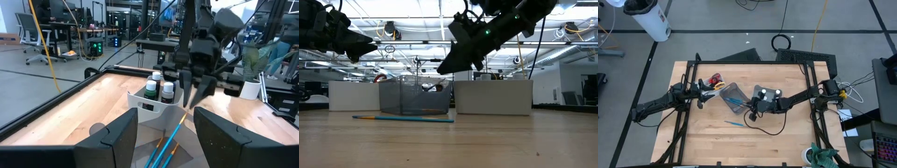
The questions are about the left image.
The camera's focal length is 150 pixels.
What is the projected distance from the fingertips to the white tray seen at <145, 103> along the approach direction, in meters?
0.239 m.

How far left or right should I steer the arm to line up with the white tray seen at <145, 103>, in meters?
0.023 m to the left.

